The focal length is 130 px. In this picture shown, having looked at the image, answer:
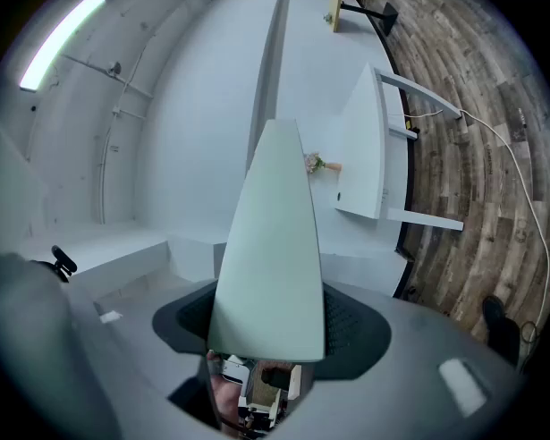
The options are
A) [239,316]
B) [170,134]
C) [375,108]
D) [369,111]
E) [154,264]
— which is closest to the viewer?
[239,316]

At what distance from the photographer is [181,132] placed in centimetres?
101.8

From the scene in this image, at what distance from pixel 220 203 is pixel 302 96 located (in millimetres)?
1208

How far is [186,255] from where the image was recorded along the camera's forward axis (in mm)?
991

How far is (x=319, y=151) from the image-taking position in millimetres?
1011

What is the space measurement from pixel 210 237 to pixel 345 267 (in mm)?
1095

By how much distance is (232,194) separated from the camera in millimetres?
1029

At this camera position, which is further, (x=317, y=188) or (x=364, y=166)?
(x=317, y=188)

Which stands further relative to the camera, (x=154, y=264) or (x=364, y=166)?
(x=154, y=264)

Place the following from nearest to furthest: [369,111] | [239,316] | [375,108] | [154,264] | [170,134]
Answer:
[239,316]
[375,108]
[369,111]
[154,264]
[170,134]

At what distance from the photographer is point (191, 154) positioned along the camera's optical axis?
103.4 centimetres

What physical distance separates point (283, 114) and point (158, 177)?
1.433 meters

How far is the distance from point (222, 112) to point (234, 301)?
1361 millimetres

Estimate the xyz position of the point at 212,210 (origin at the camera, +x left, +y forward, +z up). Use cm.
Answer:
(53.4, 108.3, 7.8)

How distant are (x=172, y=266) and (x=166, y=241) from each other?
9.93 inches

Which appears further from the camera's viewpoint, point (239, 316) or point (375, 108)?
point (375, 108)

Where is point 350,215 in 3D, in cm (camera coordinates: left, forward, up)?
(-63.2, 105.5, 3.8)

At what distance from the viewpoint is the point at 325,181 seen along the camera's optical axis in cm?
104.6

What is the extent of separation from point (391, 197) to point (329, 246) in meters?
0.693

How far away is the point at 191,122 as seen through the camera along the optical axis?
0.984 meters

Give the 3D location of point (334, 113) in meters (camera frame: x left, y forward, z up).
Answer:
(-0.523, 0.921, 0.916)

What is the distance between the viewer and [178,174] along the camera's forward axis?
1092 millimetres

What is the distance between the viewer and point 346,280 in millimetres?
957
